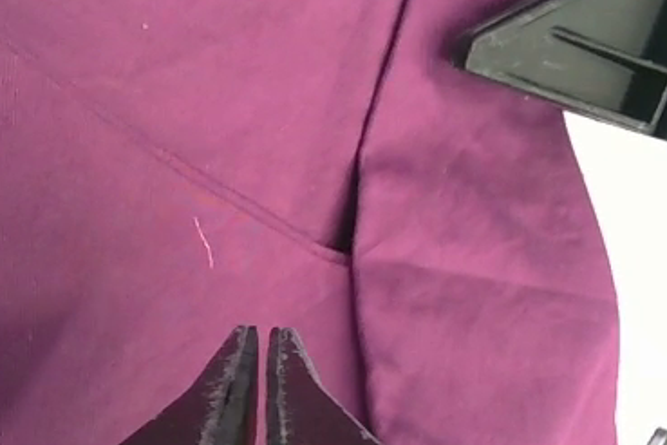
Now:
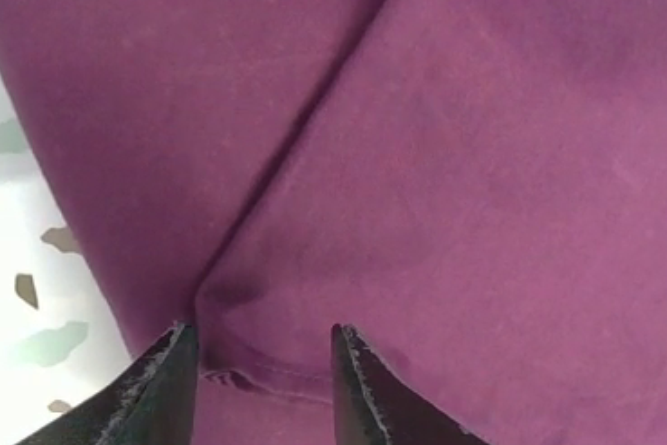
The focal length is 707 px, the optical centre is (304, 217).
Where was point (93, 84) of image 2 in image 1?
out of view
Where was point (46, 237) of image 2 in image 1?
out of view
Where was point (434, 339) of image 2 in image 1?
out of view
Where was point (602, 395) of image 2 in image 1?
out of view
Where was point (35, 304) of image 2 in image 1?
out of view
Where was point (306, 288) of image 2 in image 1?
out of view
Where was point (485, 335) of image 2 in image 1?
out of view
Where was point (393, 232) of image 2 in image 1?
out of view
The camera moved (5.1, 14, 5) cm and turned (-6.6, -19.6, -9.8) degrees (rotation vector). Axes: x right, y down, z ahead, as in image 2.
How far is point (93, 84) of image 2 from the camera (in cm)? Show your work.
In image 1: out of view, so can't triangulate
Depth by eye ~ 13.7 cm
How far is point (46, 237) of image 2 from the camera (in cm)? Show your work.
In image 1: out of view, so can't triangulate
Depth by eye ~ 19.6 cm
